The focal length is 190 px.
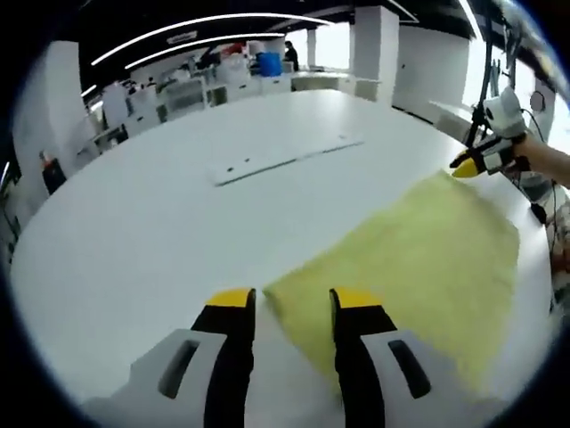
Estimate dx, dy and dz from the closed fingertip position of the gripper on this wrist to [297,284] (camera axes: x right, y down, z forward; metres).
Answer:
(0.007, 0.010, 0.023)

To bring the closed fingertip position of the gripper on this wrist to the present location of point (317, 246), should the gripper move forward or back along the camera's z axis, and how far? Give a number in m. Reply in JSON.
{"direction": "forward", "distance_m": 0.054}

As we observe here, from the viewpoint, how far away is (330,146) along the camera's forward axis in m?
0.327

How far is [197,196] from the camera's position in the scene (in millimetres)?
236

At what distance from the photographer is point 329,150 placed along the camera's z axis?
12.59 inches

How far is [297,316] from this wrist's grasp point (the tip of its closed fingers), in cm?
3.1

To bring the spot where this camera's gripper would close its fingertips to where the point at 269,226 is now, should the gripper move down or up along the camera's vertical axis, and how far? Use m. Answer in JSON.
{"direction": "up", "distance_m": 0.034}

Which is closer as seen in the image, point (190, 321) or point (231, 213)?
point (190, 321)

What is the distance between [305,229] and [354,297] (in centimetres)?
10.5

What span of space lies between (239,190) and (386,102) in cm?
435.1

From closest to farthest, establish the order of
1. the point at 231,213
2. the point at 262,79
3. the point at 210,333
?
the point at 210,333 → the point at 231,213 → the point at 262,79

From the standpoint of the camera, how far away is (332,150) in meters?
0.321

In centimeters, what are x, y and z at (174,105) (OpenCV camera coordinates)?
(-121.6, -107.4, 143.3)

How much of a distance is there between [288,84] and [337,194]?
226.3 centimetres

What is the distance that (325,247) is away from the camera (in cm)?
17.6

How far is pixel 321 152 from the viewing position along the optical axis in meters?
0.314

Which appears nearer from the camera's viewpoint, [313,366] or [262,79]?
[313,366]

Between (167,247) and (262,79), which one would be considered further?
(262,79)

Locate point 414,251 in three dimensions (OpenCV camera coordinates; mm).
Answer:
(126, 43, 165)

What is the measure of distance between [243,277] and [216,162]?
0.716 feet

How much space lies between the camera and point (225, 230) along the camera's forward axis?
19.4 cm

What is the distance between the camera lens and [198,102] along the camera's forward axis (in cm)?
153.7

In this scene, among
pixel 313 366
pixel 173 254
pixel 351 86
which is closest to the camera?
pixel 313 366

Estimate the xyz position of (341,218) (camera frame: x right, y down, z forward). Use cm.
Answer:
(5.3, 0.8, 20.3)

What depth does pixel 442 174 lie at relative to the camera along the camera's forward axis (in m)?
0.275

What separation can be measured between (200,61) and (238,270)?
6267 millimetres

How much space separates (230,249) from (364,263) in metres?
0.129
